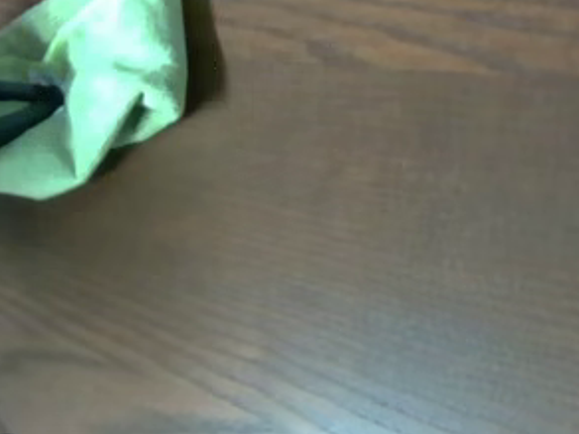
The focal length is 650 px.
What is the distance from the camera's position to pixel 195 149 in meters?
0.361

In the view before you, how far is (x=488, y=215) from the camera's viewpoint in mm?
272

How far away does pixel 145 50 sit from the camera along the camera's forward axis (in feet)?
1.182

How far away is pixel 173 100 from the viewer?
0.357 meters

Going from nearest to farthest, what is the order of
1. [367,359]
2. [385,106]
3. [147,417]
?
[367,359]
[385,106]
[147,417]

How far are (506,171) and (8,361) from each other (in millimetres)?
306

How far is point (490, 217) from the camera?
0.891ft

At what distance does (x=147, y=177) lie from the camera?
37.4 centimetres

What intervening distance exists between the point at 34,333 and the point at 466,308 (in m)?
0.257

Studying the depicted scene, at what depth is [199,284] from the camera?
338 mm

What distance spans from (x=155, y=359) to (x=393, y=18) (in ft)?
0.697

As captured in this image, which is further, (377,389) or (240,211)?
(240,211)

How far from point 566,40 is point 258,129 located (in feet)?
0.510

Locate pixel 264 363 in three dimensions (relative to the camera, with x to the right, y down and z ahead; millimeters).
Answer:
(-12, 71, 308)

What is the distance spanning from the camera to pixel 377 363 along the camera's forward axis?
28.0cm

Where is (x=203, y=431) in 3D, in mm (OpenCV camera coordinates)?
(-42, 106, 315)

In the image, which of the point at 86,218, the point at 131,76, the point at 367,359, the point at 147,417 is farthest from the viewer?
the point at 86,218

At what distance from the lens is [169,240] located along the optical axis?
35.4 cm

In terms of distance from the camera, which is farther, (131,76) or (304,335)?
(131,76)

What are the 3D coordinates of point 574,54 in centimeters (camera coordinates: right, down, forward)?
(12.2, -7.0, 27.1)

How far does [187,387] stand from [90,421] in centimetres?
6.6

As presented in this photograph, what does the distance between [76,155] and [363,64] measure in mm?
170

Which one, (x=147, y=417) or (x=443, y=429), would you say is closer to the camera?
(x=443, y=429)
